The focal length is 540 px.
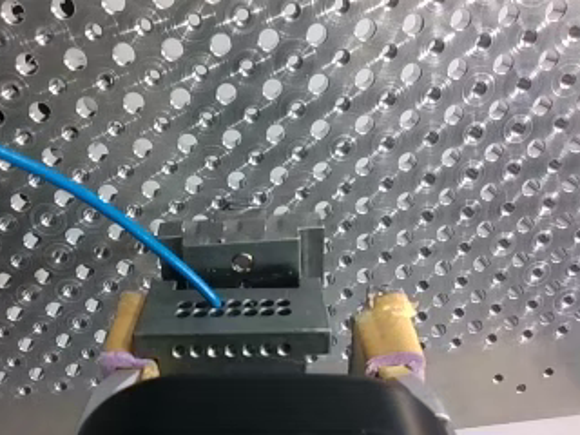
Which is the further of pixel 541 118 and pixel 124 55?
pixel 541 118

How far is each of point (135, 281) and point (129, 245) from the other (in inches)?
0.82

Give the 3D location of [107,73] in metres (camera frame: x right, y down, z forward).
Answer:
(-0.077, -0.061, 0.228)

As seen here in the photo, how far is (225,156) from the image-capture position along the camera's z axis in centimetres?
24.9

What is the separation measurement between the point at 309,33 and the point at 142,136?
8.5cm

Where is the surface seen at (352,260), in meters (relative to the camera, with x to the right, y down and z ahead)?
(0.032, 0.022, 0.281)

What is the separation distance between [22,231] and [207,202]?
89 millimetres

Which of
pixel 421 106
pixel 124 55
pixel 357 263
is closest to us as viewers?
pixel 124 55

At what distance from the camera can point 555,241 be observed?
291 mm

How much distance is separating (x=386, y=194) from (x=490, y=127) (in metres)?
0.055

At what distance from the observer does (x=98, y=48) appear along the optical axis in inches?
8.78

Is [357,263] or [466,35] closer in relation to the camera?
[466,35]

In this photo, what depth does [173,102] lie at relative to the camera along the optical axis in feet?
0.774

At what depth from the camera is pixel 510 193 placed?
0.905 ft

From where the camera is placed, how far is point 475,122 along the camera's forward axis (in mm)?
257

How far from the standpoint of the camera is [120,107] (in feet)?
0.768

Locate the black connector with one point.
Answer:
[234, 319]

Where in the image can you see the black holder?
(240, 252)

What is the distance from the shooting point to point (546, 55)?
248 mm

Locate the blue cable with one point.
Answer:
(35, 171)
